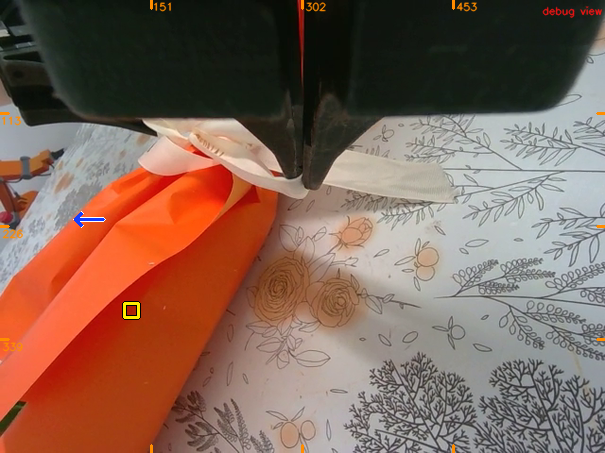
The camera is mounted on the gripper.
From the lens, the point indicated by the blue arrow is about 0.268 m away.
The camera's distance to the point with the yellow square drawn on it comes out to 0.185 m.
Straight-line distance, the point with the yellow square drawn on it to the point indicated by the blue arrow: 0.125 m.
